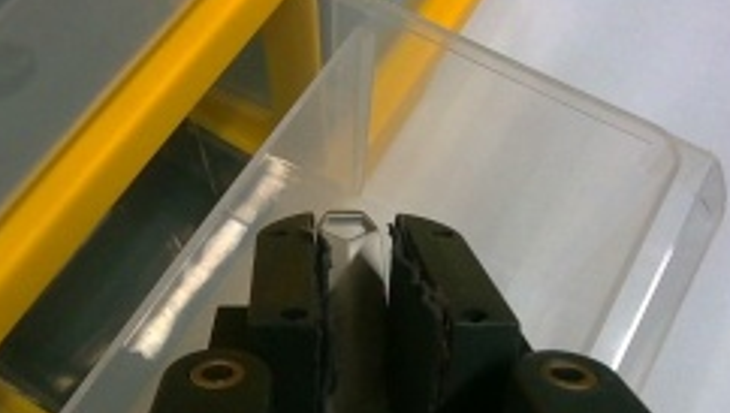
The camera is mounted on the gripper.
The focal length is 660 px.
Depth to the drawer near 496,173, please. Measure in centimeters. 24.2
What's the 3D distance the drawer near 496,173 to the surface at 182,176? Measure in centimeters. 11.2
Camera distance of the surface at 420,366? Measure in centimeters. 8.3
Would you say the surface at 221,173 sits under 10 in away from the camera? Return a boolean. True
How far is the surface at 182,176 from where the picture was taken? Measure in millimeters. 230
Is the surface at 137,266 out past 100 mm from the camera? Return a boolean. True
